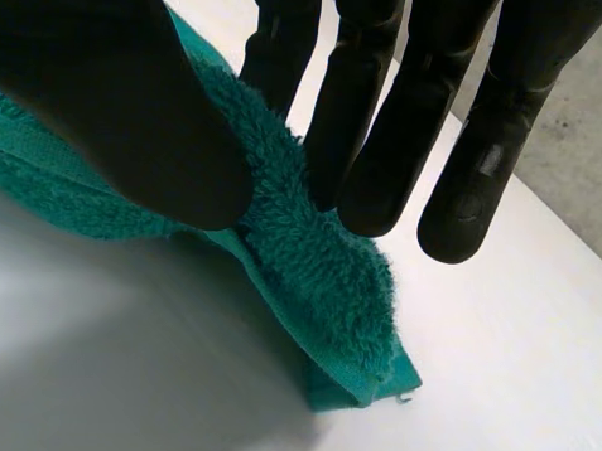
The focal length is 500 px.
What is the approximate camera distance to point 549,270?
1.630 feet

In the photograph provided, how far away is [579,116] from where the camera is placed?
0.573m

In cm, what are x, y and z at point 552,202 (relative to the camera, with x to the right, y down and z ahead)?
(30.5, -2.8, 60.5)

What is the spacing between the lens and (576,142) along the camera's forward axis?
1.902 feet

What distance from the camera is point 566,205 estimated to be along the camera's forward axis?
23.58 inches

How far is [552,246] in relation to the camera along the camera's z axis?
539 millimetres

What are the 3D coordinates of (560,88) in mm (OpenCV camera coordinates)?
(299, -157, 577)

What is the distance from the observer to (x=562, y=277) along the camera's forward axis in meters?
0.501

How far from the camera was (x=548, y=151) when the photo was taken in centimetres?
59.9

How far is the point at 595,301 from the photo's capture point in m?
0.506

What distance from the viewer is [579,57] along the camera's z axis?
560 millimetres
